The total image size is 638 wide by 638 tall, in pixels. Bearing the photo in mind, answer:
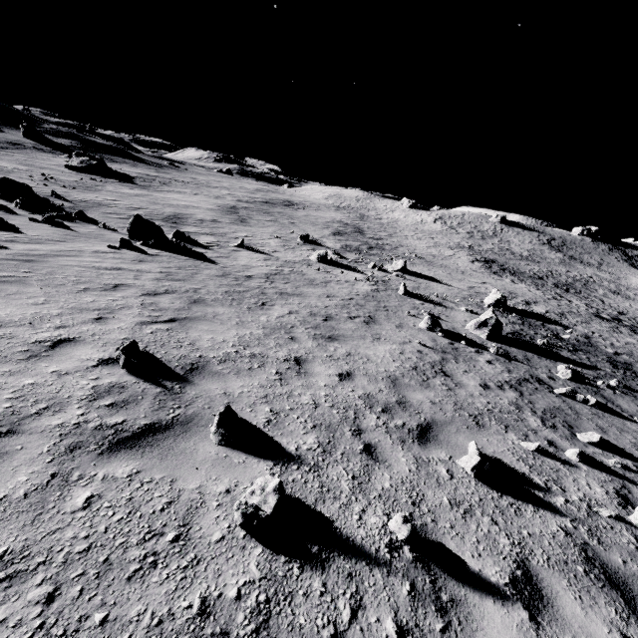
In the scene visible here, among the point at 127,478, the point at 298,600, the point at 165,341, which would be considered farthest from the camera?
the point at 165,341

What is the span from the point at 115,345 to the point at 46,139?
88288mm

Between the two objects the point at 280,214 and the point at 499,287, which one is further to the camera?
the point at 280,214

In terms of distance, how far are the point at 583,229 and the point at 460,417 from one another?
89.4 m

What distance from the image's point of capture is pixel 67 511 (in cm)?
259

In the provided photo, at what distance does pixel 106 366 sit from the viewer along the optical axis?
481cm

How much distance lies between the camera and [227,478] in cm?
332

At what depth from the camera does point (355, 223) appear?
54875 mm

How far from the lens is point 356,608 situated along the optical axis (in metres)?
2.43

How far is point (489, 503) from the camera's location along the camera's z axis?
3971 millimetres

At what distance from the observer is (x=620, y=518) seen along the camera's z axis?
4.35m

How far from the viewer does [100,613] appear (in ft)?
6.65

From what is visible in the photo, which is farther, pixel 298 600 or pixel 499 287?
pixel 499 287

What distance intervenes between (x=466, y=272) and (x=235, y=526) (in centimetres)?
3449

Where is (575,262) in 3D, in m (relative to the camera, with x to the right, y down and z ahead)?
(46.02, -10.10, 57.19)

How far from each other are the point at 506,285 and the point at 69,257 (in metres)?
33.3

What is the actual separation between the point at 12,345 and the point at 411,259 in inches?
1215

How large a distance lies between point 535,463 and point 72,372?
23.7 ft

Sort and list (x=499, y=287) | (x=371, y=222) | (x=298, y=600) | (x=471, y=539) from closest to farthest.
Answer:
(x=298, y=600) < (x=471, y=539) < (x=499, y=287) < (x=371, y=222)

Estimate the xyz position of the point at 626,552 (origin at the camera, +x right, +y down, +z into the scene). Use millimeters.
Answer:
(3610, 2744, 3744)

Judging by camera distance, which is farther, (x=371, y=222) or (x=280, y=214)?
(x=371, y=222)

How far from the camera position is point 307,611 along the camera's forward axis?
2326 millimetres

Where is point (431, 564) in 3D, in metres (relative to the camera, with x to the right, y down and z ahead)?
(1.04, 2.27, 2.95)
